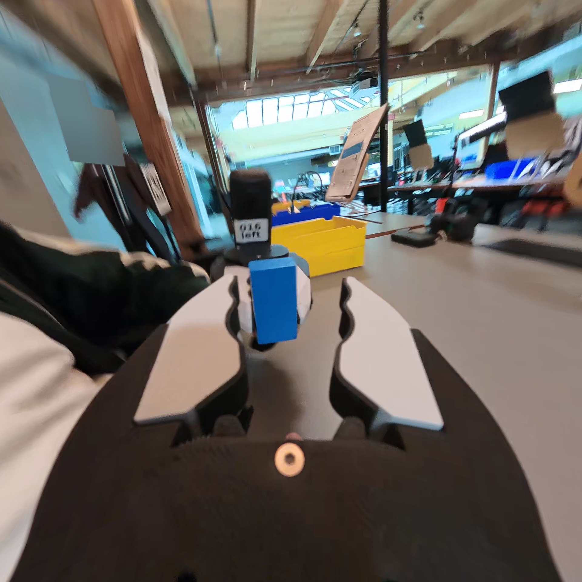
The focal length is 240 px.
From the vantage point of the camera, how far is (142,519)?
42 mm

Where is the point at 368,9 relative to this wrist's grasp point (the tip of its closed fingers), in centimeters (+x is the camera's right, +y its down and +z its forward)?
(126.6, -459.8, 384.5)

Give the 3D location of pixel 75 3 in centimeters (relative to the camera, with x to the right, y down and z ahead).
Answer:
(-265.5, -354.9, 301.4)

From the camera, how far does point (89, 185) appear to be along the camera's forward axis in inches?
32.65

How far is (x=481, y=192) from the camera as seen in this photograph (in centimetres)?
194.6

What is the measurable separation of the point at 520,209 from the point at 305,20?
4414 millimetres

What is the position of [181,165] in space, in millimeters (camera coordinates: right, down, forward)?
(-791, -900, 1758)

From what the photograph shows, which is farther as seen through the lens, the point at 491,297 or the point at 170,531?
the point at 491,297

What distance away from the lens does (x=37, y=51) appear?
306.6 centimetres

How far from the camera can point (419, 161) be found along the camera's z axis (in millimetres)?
2550

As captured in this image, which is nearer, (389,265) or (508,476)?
(508,476)

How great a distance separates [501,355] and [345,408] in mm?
294

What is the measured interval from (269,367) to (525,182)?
6.762 feet

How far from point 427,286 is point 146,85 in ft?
6.409

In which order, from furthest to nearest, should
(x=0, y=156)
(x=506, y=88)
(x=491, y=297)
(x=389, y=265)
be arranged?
(x=0, y=156)
(x=506, y=88)
(x=389, y=265)
(x=491, y=297)

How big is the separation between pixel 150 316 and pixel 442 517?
0.457 m

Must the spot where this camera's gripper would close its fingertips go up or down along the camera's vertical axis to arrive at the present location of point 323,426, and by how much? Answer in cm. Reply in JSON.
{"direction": "down", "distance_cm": 13.2}

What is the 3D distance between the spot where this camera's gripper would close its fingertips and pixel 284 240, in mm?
384

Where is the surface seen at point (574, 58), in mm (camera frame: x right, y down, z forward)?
(5342, -4367, 4595)

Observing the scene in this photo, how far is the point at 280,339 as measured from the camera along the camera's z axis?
0.584ft

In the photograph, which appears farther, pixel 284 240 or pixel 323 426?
pixel 284 240

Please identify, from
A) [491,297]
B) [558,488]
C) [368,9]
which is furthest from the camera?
[368,9]

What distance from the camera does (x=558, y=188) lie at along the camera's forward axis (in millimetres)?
1510

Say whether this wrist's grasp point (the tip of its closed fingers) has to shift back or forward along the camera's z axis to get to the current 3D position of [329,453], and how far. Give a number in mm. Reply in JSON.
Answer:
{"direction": "back", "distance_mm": 94}

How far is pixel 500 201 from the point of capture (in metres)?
1.820

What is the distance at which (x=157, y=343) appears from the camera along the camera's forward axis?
0.083 meters

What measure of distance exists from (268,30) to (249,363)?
5835mm
